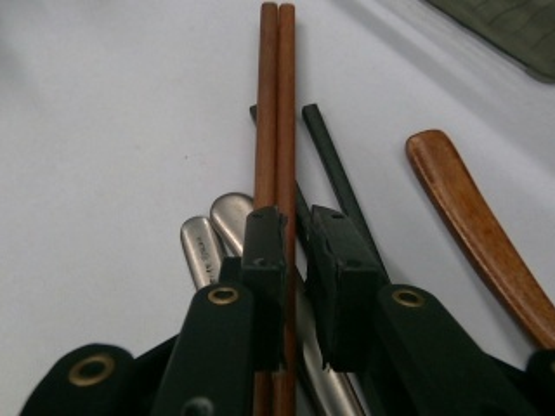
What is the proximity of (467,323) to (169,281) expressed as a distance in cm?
9.8

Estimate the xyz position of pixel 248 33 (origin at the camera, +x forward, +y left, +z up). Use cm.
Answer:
(17.7, 1.4, 8.2)

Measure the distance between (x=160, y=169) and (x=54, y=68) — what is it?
0.085 m

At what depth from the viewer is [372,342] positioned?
0.071 metres

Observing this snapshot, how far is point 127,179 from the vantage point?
0.485ft

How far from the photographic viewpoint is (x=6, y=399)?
0.381 ft

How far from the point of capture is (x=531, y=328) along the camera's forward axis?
4.44 inches

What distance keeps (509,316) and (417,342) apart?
82 millimetres

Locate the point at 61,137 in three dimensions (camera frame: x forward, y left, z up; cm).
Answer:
(15.9, 9.4, 3.1)

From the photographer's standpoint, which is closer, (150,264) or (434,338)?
(434,338)

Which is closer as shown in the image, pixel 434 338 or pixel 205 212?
pixel 434 338

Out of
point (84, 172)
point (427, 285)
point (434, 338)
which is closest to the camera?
point (434, 338)

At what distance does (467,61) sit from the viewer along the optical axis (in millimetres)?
162

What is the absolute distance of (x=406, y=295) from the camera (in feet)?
0.227

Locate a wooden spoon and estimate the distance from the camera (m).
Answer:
(481, 227), 0.126 m

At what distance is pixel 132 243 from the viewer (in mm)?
136

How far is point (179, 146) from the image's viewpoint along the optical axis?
6.02 inches

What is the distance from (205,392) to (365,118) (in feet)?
0.425
